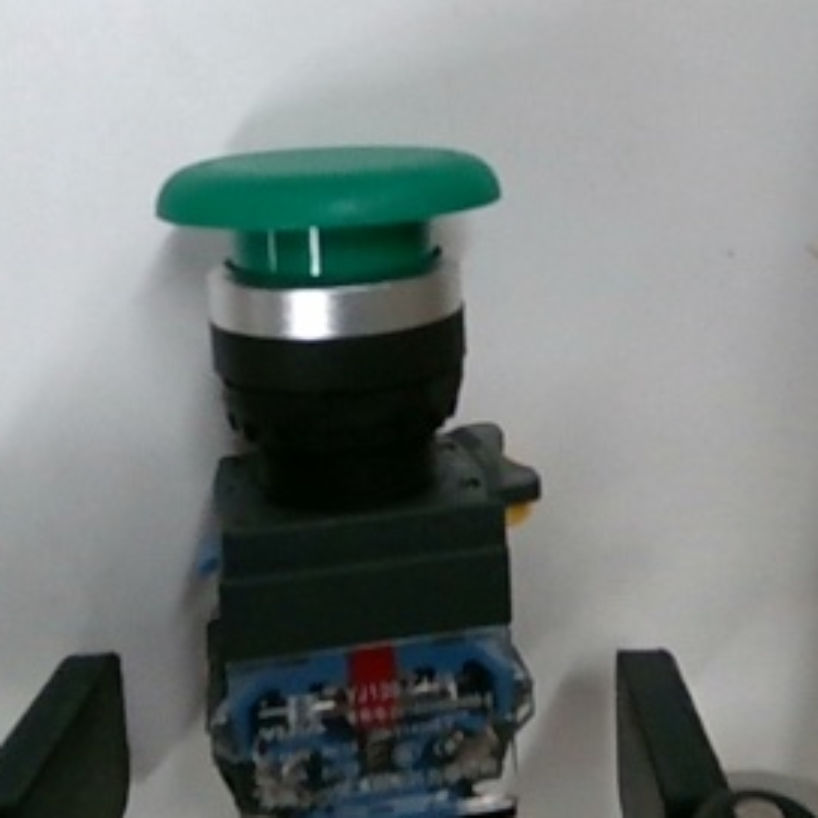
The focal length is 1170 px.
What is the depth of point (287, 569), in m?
0.124
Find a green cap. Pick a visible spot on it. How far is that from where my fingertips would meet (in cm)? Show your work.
Where the fingertips would meet: at (369, 702), depth ≈ 16.4 cm
Green cap: at (323, 215), depth ≈ 11.5 cm
Ahead = object depth − fingertip depth = 11.5 − 16.4 = -4.9 cm
Right of the fingertips ≈ -0.1 cm
Down from the fingertips ≈ -6.6 cm
Distance = √(ahead² + right² + down²) = √((-4.9)² + (-0.1)² + (-6.6)²) = 8.2 cm
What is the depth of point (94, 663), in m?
0.149
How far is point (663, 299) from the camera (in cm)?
15.9
